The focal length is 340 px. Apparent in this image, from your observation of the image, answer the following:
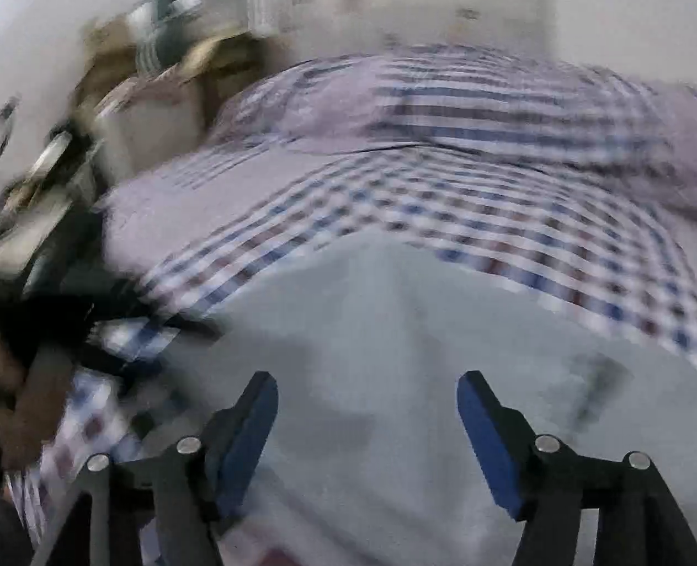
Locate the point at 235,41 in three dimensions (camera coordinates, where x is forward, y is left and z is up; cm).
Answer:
(118.9, 52.5, 108.5)

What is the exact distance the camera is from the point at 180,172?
32.24 inches

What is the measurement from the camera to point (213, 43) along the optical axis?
1.119 meters

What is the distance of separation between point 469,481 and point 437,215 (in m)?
0.377

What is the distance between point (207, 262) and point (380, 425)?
331mm

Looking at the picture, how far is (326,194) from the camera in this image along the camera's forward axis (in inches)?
22.84

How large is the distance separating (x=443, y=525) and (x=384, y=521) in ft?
0.124

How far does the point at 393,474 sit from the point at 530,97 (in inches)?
27.98

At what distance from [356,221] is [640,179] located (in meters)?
0.578

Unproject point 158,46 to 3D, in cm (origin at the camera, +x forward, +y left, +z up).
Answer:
(107.5, 87.8, 106.1)

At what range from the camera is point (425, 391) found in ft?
0.832

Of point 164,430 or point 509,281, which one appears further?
point 509,281

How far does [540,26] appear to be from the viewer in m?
0.728

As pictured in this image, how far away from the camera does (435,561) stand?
150 millimetres

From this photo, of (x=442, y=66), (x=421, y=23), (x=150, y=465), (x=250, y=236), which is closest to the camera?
(x=150, y=465)

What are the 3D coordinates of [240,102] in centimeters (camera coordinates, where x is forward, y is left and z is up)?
(92.4, 34.6, 56.4)

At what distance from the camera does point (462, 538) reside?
159 mm

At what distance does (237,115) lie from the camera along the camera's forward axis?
0.920 m

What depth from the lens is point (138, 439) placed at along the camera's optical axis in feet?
0.730

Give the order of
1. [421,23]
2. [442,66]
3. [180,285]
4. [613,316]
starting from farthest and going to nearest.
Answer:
[421,23] → [442,66] → [180,285] → [613,316]

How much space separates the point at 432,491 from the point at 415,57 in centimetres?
90.1

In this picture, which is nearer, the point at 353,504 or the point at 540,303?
the point at 353,504

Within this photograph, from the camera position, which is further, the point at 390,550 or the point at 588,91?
the point at 588,91
